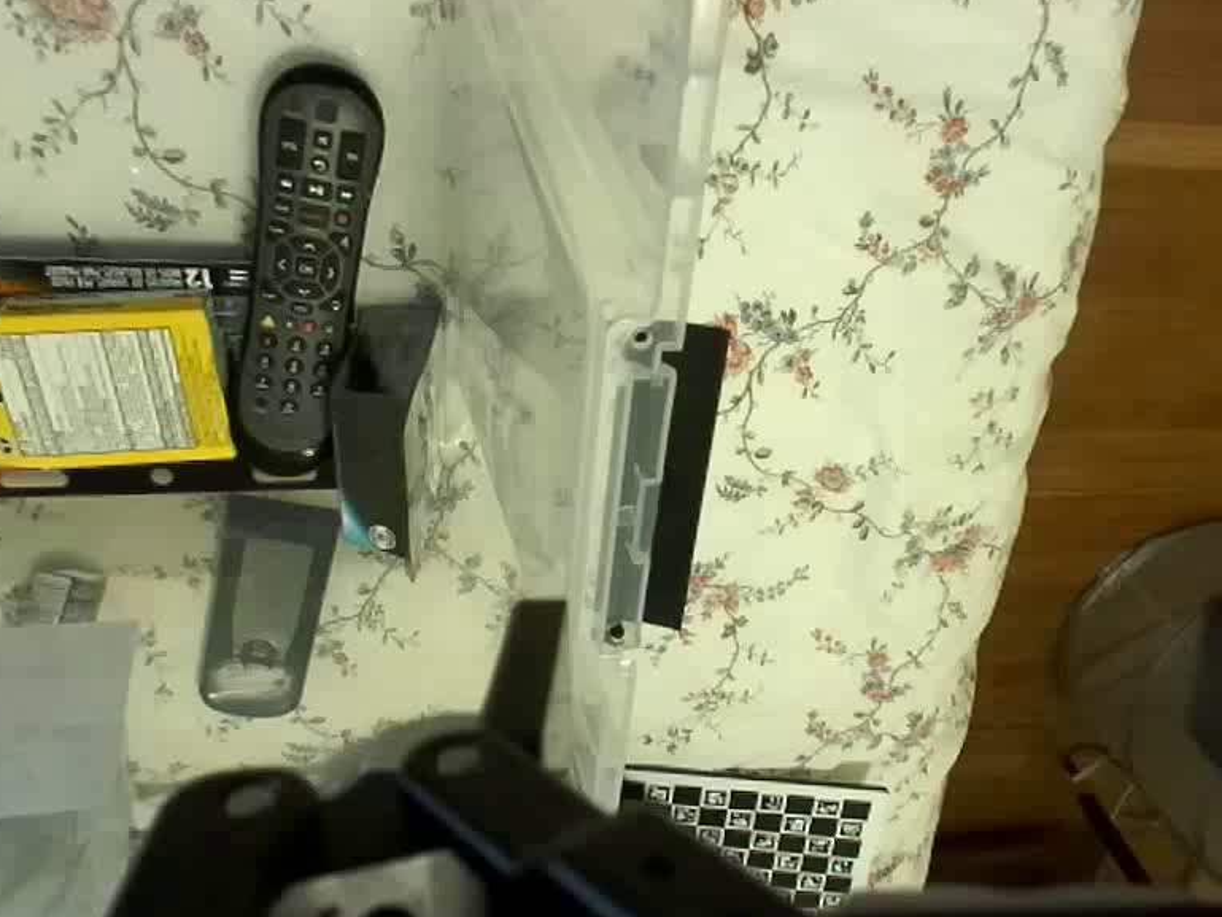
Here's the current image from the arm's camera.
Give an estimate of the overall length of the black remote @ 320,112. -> Approximately 0.200 meters.
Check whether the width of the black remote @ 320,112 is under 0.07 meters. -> Yes.
